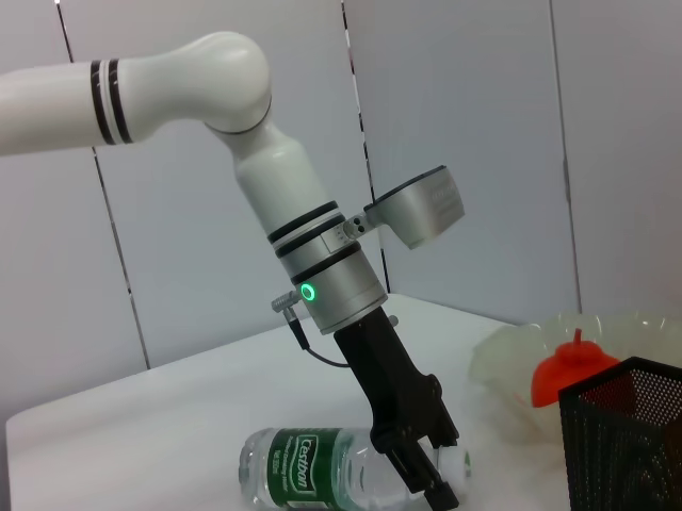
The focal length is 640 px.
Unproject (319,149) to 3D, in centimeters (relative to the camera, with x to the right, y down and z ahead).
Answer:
(-4.5, -16.9, 100.9)

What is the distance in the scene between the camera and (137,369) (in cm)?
93.6

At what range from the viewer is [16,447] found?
73.7 cm

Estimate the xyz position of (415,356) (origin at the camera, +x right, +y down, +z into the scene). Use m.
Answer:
(0.083, 0.123, 0.797)

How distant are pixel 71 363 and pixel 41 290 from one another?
0.362 ft

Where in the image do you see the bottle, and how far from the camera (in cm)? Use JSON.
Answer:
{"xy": [308, 468], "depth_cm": 47.2}

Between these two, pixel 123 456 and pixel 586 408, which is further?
pixel 123 456

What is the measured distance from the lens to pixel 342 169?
103.1 cm

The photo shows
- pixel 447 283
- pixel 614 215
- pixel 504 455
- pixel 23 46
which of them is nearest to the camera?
pixel 504 455

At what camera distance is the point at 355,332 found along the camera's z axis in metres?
0.437

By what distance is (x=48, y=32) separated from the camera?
2.711ft

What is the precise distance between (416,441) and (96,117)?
0.300m

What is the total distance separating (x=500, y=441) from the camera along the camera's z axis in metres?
0.567

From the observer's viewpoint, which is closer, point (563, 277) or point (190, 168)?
point (563, 277)

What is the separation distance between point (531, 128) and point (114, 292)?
0.595m

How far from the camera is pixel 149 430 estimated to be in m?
0.716

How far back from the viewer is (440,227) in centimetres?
42.7

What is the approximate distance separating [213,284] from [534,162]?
0.496 metres
